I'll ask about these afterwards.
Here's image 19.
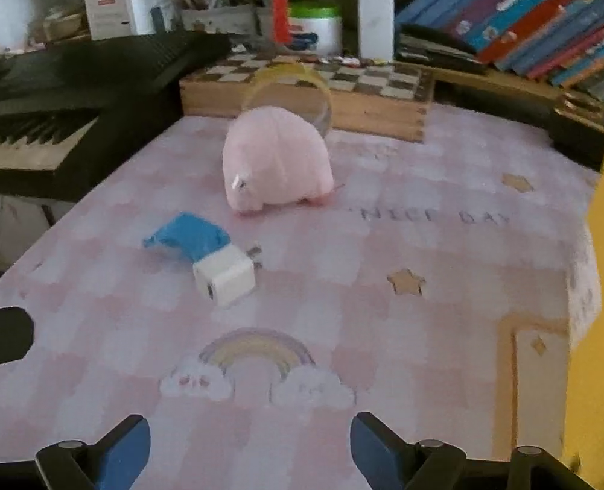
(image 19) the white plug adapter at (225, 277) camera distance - 261 millimetres.
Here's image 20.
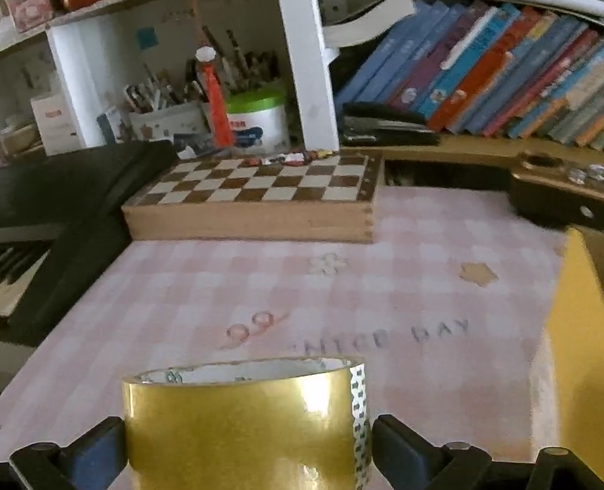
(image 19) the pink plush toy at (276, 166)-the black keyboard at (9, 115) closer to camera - The pink plush toy.
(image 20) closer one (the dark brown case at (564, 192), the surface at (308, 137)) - The dark brown case at (564, 192).
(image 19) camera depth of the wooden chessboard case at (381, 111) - 450 millimetres.
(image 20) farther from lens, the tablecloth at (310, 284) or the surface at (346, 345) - The tablecloth at (310, 284).
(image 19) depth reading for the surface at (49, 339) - 251 millimetres.
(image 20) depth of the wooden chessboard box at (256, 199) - 456 millimetres.
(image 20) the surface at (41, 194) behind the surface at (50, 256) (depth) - 126 millimetres.
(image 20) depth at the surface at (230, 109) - 623 millimetres.
